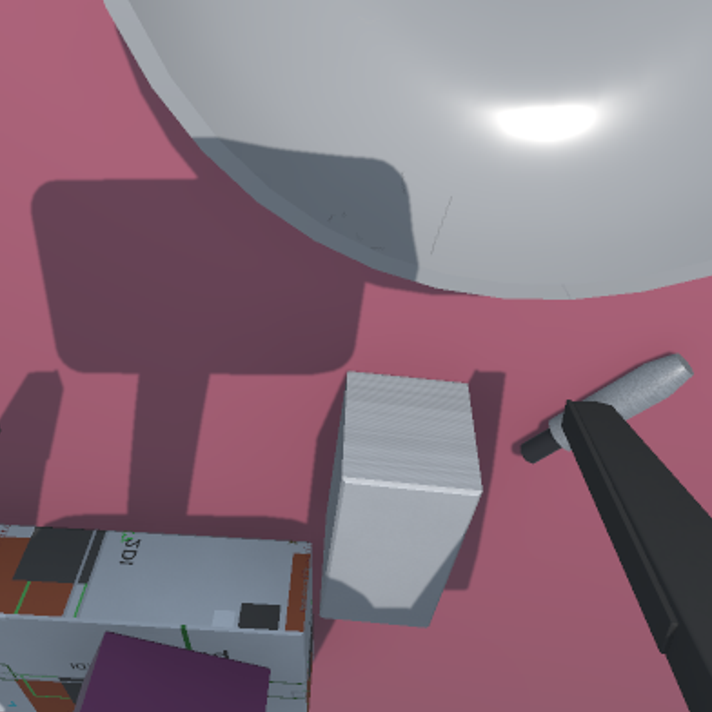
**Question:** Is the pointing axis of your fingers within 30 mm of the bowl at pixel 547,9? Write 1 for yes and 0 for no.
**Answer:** 0

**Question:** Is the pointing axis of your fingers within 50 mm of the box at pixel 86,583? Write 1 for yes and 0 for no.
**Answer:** 0

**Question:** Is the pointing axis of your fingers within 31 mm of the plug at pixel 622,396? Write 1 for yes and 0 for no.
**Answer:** 0

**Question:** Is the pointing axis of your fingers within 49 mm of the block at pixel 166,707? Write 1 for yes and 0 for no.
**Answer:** 0

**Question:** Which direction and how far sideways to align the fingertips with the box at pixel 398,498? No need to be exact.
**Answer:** 2 cm right.

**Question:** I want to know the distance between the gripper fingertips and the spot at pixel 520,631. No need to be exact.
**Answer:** About 18 cm.

